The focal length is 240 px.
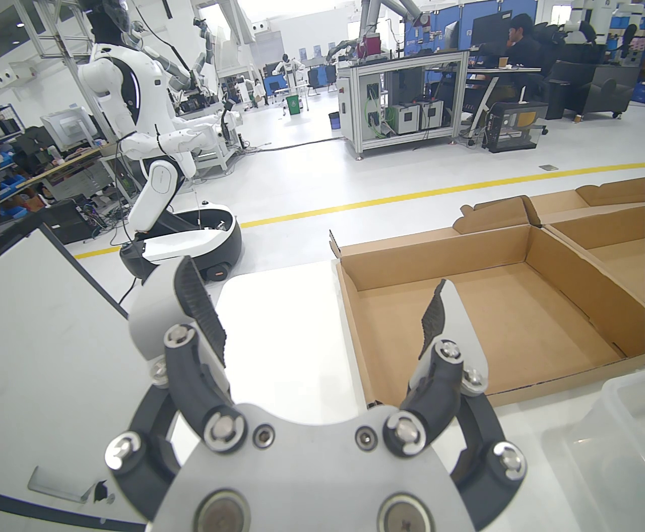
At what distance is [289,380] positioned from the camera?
0.32 m

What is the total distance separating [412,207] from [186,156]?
1589 mm

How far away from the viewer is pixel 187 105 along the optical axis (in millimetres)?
3011

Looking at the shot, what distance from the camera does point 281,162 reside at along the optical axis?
122.61 inches

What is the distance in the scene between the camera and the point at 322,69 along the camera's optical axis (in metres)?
5.37

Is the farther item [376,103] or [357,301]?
[376,103]

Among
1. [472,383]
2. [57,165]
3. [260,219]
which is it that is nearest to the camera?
[472,383]

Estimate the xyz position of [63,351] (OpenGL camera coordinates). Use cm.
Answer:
(-43.1, -14.3, -38.6)

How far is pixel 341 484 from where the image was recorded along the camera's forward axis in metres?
0.05

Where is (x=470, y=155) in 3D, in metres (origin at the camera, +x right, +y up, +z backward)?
(1.625, 1.172, -2.413)

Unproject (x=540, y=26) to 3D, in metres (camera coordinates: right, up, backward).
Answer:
(2.328, 2.478, -2.082)

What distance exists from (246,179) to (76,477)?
299.0 centimetres

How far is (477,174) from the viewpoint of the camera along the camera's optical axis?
2.10 meters

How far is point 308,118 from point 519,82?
335.8 centimetres

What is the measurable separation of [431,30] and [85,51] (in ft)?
13.37

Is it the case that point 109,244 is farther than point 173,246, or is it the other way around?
point 109,244

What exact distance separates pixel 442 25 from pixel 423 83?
60.1 cm

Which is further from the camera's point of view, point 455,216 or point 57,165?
point 57,165

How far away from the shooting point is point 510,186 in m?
1.87

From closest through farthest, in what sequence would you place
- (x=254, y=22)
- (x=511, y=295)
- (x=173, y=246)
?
(x=511, y=295) < (x=173, y=246) < (x=254, y=22)

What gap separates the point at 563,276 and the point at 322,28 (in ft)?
20.72

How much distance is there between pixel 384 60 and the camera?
92.86 inches

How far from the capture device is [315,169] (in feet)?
9.09
